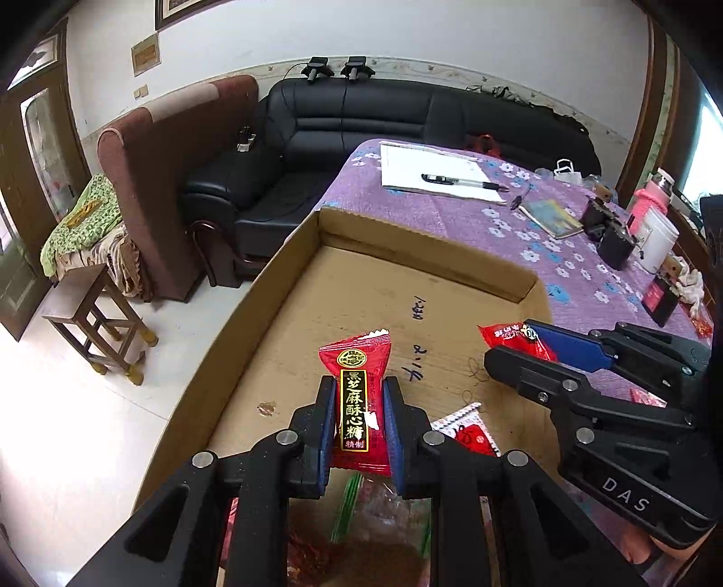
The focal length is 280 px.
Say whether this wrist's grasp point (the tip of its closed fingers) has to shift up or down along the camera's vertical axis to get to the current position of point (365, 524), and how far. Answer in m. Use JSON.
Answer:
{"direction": "down", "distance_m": 0.070}

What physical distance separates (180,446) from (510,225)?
1.340 ft

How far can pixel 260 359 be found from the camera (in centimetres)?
17.3

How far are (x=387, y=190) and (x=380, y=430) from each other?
324mm

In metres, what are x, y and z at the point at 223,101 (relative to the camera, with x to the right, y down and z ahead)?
(-0.636, -0.997, 0.919)

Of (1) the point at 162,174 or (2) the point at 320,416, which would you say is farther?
(1) the point at 162,174

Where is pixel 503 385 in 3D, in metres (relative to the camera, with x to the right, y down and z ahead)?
(0.104, 0.053, 0.174)

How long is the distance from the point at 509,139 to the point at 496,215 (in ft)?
3.70

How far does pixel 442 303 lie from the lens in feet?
0.71

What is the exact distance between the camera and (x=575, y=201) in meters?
0.40

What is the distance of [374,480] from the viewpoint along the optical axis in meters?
0.12

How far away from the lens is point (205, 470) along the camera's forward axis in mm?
60

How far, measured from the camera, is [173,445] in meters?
0.11

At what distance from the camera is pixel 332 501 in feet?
0.40

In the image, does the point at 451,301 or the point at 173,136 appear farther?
the point at 173,136

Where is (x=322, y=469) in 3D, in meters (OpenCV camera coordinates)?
(-0.010, 0.046, 0.071)

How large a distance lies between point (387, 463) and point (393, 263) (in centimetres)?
17.8

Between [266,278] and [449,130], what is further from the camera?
[449,130]

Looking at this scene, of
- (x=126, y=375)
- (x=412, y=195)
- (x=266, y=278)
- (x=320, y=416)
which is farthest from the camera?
(x=126, y=375)

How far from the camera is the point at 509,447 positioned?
0.14 meters

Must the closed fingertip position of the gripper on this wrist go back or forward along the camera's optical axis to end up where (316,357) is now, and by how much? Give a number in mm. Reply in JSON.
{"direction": "forward", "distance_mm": 47}

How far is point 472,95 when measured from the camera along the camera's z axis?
3.181 ft

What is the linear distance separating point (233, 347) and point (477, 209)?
339mm

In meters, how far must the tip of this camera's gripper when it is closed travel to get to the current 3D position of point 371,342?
0.02

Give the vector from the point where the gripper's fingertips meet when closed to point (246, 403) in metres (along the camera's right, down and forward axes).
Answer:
(-0.067, 0.021, 0.023)

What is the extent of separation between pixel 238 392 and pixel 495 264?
215 millimetres

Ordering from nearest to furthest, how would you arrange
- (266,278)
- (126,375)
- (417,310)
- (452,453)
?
(452,453), (266,278), (417,310), (126,375)
